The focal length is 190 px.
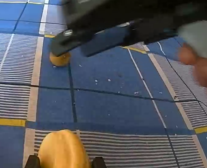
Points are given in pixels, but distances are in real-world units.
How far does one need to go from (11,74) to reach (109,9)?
13.1 centimetres

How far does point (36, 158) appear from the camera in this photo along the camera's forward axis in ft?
0.32

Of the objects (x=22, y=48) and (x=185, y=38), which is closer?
(x=185, y=38)

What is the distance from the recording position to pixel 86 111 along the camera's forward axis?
16.8cm

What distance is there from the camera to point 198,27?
9.3cm

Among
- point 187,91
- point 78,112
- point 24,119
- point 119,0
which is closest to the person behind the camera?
point 119,0

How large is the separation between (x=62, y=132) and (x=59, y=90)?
71 millimetres

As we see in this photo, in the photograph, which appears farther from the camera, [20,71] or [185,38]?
[20,71]

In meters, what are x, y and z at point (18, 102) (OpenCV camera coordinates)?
(-0.074, 0.015, 0.150)

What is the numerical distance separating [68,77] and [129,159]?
4.19 inches

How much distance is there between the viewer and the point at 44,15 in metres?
0.31

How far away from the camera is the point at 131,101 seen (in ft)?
0.65

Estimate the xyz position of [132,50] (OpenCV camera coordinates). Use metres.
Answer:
(0.048, -0.054, 0.294)

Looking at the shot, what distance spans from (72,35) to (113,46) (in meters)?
0.05

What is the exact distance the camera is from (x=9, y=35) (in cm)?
23.2

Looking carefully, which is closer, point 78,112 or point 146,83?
point 78,112

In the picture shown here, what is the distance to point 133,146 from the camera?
15.3 cm

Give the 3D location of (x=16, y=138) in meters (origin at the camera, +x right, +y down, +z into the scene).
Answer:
(-0.064, 0.040, 0.123)

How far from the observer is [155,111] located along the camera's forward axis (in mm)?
199

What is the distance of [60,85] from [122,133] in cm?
7.7

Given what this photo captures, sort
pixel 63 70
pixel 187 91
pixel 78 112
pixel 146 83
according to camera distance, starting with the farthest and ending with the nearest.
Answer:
1. pixel 187 91
2. pixel 146 83
3. pixel 63 70
4. pixel 78 112

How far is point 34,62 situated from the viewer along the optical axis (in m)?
0.20
